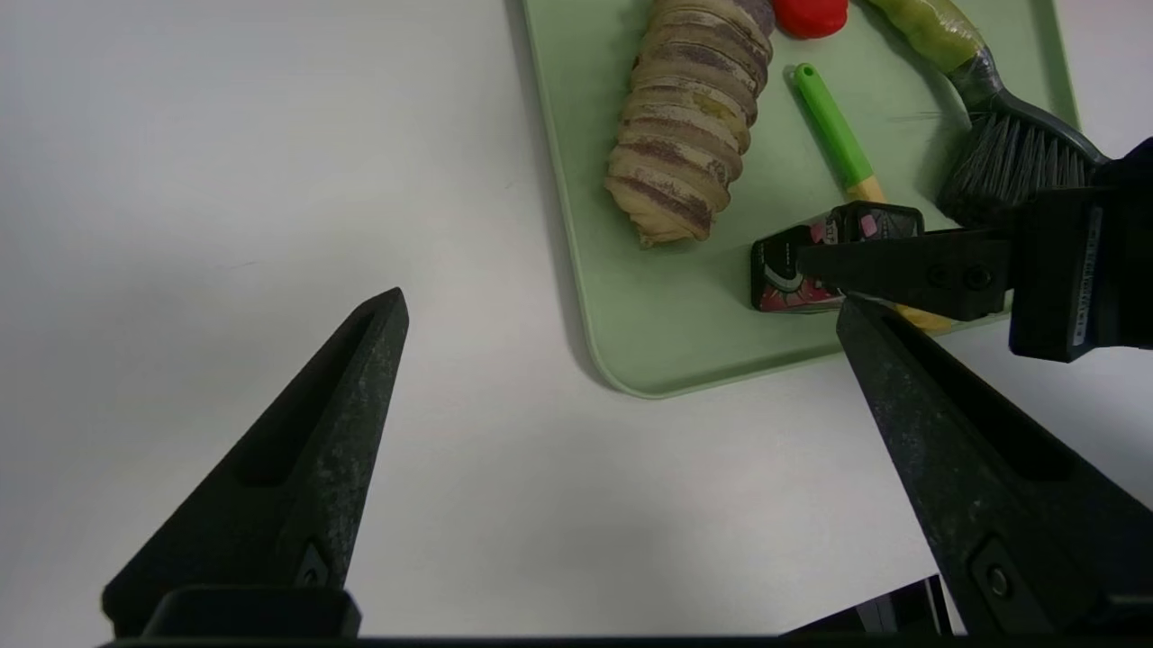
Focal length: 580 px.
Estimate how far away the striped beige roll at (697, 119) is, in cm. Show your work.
Physical size: about 6.4 cm
Edge pixels: (624, 100), (749, 133)
Apparent size = sqrt((749 - 624)^2 + (133 - 100)^2) = 129 px
Depth = focal length * physical size / apparent size = 580 * 6.4 / 129 = 28.8 cm
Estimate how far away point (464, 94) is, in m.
0.29
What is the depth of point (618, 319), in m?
0.30
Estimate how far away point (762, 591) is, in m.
0.31
